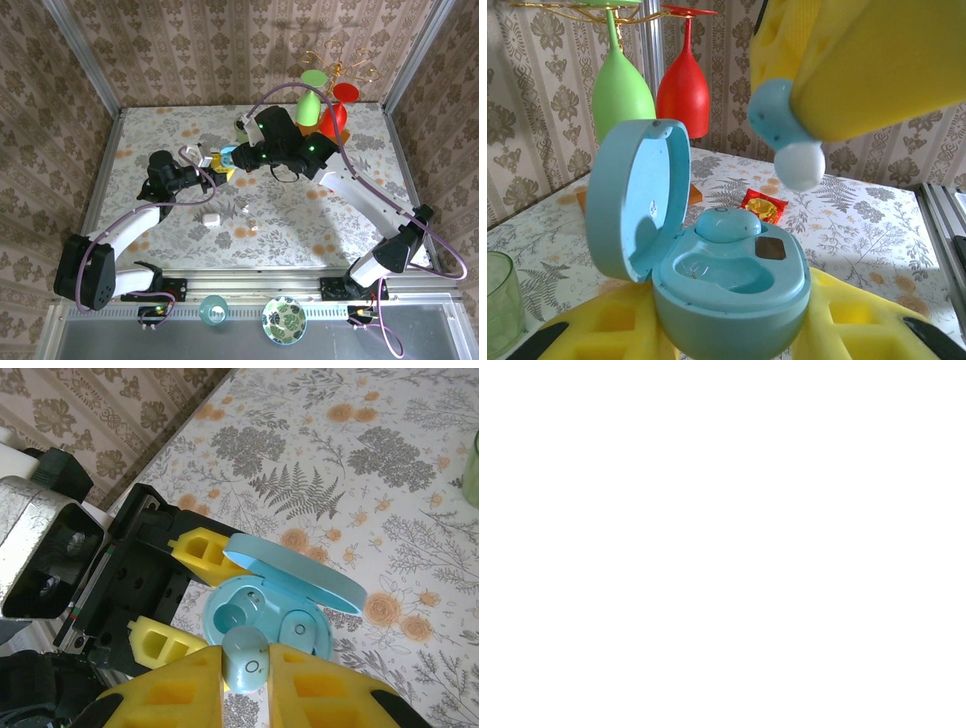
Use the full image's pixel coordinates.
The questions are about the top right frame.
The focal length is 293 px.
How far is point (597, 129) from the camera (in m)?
0.372
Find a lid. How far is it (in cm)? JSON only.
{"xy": [637, 203], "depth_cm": 7.7}
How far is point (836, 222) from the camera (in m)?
0.543
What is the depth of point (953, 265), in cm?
45.9
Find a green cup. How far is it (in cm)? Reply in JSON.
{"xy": [501, 301], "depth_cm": 28.4}
